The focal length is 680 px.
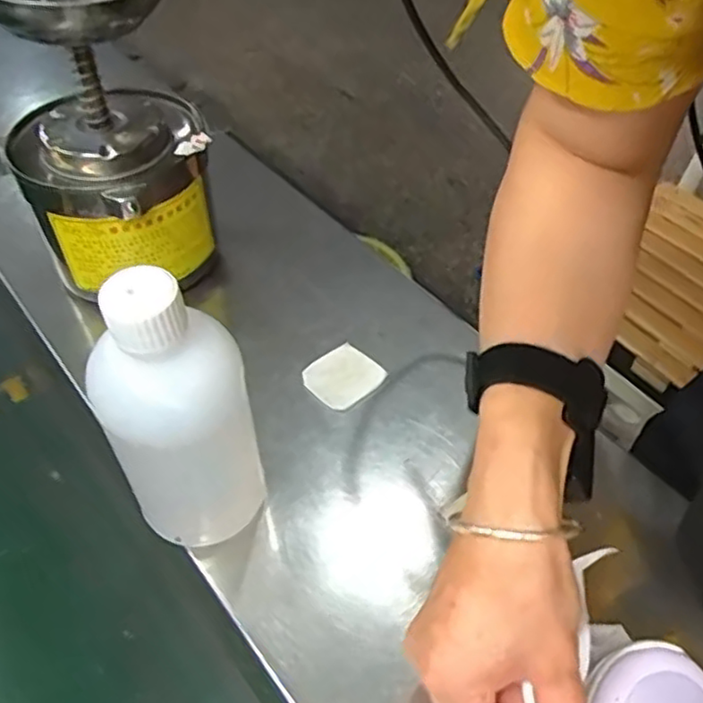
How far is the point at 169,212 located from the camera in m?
0.505

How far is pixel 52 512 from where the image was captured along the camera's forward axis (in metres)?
0.460

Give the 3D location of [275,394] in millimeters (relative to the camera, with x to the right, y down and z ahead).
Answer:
(-54, 31, 480)

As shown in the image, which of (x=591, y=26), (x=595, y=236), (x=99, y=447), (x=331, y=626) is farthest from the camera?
(x=99, y=447)

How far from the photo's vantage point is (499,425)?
0.997 ft

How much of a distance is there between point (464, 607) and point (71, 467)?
1.033 feet

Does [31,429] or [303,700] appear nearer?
[303,700]

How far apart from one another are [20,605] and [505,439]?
31.6 centimetres

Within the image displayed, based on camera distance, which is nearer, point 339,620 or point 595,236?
point 595,236

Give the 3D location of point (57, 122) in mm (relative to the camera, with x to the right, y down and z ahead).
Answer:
(-219, -171, 513)

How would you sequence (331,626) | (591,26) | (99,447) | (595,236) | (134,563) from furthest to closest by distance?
(99,447) → (134,563) → (331,626) → (595,236) → (591,26)

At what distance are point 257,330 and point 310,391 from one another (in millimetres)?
74

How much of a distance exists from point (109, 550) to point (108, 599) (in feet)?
0.112

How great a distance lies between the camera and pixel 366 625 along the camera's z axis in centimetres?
37.3

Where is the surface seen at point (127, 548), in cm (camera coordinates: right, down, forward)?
(-14.5, 12.8, 43.7)

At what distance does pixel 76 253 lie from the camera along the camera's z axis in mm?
508

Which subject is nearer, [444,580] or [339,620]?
[444,580]

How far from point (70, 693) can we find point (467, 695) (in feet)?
0.757

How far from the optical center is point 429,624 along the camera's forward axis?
11.62 inches

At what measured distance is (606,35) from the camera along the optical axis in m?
0.274

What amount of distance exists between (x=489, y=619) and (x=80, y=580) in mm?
271

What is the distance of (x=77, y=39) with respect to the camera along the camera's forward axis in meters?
0.427

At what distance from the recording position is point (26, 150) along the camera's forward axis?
510 mm
